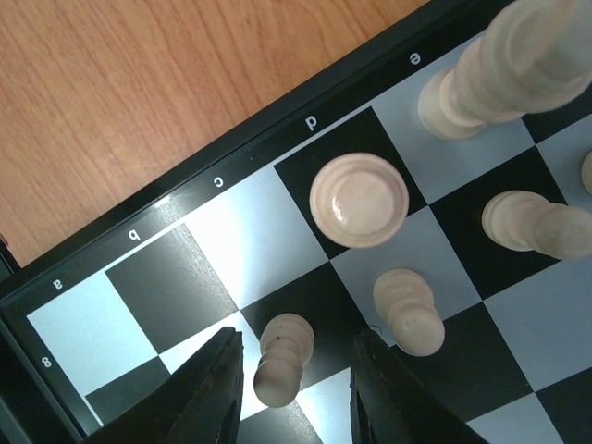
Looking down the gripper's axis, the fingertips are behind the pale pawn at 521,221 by 0.006 meters.
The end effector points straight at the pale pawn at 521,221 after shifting 0.052 meters to the right and 0.035 meters up.
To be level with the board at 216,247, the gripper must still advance 0.023 meters.
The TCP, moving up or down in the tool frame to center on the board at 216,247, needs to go 0.018 meters up.
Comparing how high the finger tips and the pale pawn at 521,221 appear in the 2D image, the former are lower.
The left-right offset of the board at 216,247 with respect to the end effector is 0.025 meters to the left.
